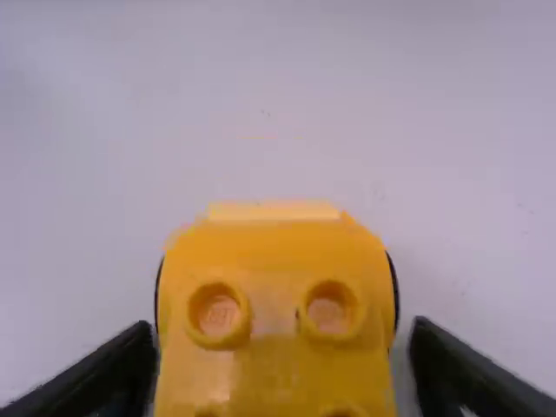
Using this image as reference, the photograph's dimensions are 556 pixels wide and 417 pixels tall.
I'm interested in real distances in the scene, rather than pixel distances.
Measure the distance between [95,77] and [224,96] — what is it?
0.068 m

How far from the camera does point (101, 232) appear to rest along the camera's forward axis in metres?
0.125

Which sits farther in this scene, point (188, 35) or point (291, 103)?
point (188, 35)

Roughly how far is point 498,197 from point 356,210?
55 millimetres

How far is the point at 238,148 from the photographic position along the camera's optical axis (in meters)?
0.144

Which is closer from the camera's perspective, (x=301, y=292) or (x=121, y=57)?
(x=301, y=292)

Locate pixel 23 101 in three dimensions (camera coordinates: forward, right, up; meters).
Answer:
(0.161, -0.122, 0.053)

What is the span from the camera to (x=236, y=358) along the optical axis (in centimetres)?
5.9

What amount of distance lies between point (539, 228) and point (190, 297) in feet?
0.414

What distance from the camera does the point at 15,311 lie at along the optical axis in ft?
0.361

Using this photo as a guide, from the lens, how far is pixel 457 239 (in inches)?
4.74

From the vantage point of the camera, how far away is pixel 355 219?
0.125 m

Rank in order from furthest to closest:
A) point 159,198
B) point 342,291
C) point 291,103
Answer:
point 291,103, point 159,198, point 342,291

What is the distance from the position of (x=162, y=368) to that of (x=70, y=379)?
0.057 feet

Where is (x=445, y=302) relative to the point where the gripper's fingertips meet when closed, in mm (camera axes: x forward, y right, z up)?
(14, 53, 6)

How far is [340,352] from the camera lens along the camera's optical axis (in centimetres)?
6.1

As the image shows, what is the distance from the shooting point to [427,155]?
0.458 ft

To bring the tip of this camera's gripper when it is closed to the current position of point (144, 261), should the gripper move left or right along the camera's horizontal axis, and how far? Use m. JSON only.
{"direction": "left", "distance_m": 0.047}

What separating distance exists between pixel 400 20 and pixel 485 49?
0.155 ft

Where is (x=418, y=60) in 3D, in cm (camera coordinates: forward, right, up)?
(17.1, 7.1, 7.7)

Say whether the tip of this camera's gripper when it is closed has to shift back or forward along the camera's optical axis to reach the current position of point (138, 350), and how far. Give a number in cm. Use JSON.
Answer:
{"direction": "back", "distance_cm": 1.7}

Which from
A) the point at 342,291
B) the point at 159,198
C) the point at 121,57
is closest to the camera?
the point at 342,291

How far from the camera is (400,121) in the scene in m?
0.150

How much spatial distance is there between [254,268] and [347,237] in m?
0.021

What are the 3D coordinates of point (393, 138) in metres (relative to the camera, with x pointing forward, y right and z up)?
(0.145, 0.049, 0.032)

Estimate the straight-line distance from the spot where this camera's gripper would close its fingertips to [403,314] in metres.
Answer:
0.041

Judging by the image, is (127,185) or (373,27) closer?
(127,185)
